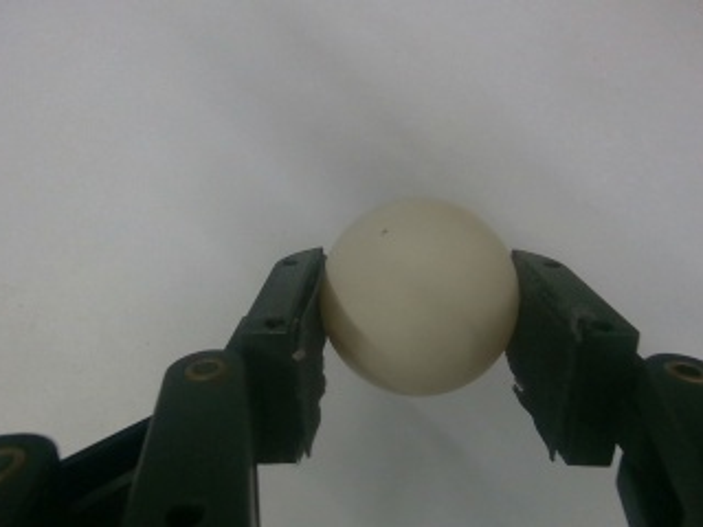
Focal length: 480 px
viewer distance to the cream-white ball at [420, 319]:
7.9 centimeters
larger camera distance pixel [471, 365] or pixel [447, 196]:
Pixel [447, 196]
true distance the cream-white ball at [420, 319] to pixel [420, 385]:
1.4 centimeters
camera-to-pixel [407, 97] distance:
19.8 centimeters
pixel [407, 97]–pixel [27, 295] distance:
16.3 centimeters
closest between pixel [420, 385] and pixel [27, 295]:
Pixel [420, 385]
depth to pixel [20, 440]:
5.9 centimeters
